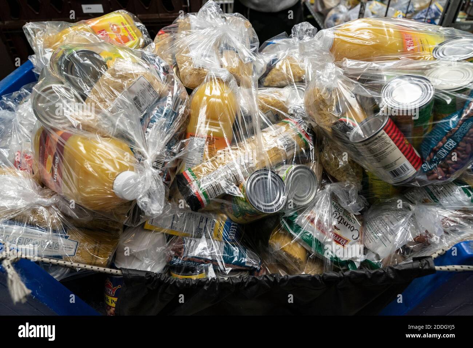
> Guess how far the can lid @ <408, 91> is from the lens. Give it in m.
0.659 metres.
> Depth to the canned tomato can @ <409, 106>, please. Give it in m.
0.643 metres.
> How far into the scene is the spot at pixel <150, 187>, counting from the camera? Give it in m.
0.646 metres.
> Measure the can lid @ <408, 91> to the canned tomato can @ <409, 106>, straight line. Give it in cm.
2.8 centimetres.
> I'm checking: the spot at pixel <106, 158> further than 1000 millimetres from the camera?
No.
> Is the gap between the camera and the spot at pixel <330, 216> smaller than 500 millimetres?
No.
